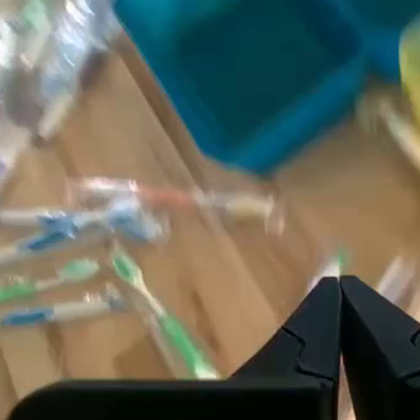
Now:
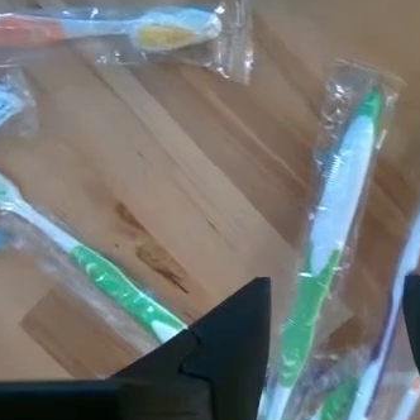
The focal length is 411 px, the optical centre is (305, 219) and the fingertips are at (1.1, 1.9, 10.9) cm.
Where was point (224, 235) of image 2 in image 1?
[246, 318]
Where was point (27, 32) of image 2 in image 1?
[178, 200]
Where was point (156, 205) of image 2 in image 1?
[214, 297]
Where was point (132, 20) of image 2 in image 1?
[230, 201]
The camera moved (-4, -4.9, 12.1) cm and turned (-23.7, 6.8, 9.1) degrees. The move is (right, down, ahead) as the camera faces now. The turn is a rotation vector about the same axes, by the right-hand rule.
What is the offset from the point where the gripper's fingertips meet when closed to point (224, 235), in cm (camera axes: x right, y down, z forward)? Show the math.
In image 1: (246, 318)
Lens distortion: small
With the camera's turn undone = (246, 318) rotated by (23.7, -6.8, -9.1) degrees = (199, 158)
Disparity in y = 158 - 235 = -77 px
Pixels from centre = 158 - 219 = -61 px
Depth = (focal length * move down - pixels from centre * move ahead) / disparity = (411 * (-4.9) - (-61) * 12.1) / (-77) = (-2013.9 - (-738.1)) / (-77) = -1275.8 / (-77) = 16.6 cm
Right of the camera = (x - centre x) * depth / focal length = (224 - 305) * 16.6 / 411 = -3.3 cm
Down from the camera = (y - centre y) * depth / focal length = (235 - 219) * 16.6 / 411 = 0.6 cm
From the fingertips = (right, down, depth) - fingertips = (-3.3, 0.6, 16.6) - (1.1, 1.9, 10.9) = (-4.4, -1.3, 5.7) cm
Between the fingers? no
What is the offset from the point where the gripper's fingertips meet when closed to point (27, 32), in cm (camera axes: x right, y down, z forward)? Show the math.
In image 1: (178, 200)
Lens distortion: small
With the camera's turn undone = (178, 200) rotated by (23.7, -6.8, -9.1) degrees = (88, 40)
Disparity in x = 88 - 27 = 61 px
Pixels from centre = 88 - 305 = -217 px
Depth = (focal length * move right - pixels from centre * move ahead) / disparity = (411 * (-4) - (-217) * 12.1) / 61 = (-1644 - (-2625.7)) / 61 = 981.7 / 61 = 16.1 cm
Right of the camera: about -11.0 cm
Down from the camera: about -7.5 cm
From the fingertips = (right, down, depth) - fingertips = (-11.0, -7.5, 16.1) - (1.1, 1.9, 10.9) = (-12.1, -9.4, 5.2) cm
Between the fingers? no
